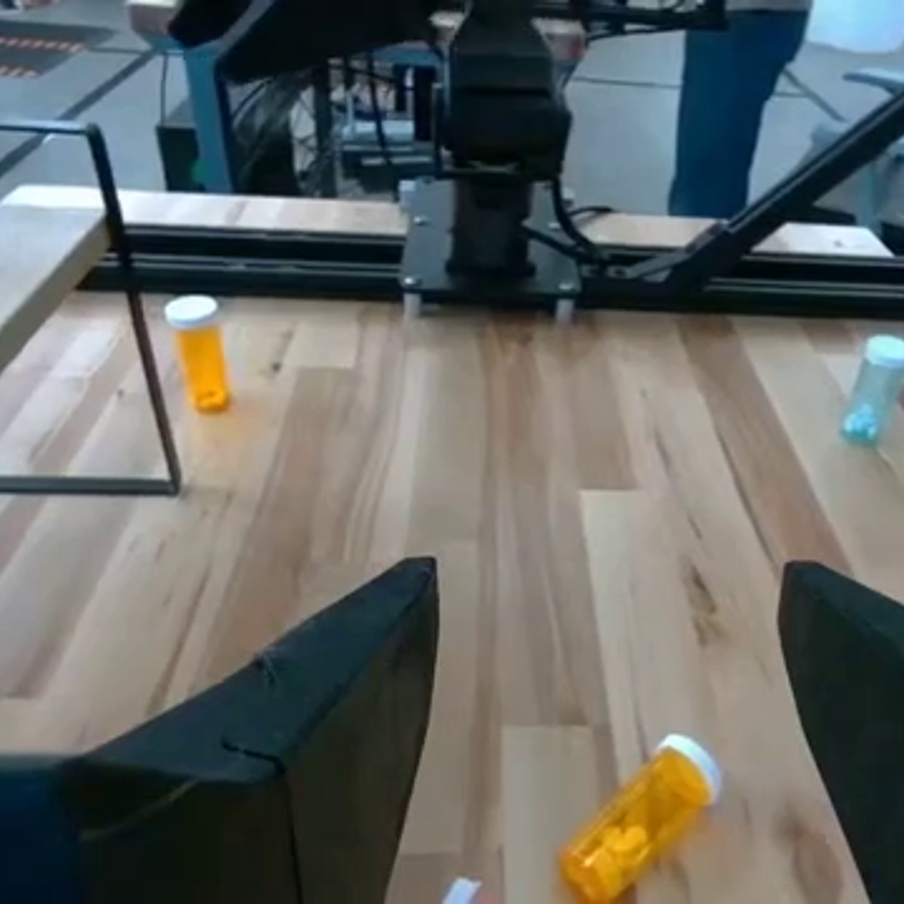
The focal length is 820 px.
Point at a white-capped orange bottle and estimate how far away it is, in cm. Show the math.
Pixel: (636, 827)
Edge pixels: (616, 797), (666, 847)
Size in the image = √((666 − 616)² + (847 − 797)²) = 71 px
Real size ≈ 2.4 cm
Distance = focal length × real size / size in the image = 820 × 2.4 / 71 = 27.7 cm
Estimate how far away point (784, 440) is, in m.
0.492
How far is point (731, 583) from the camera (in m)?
0.394
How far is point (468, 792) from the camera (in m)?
0.300
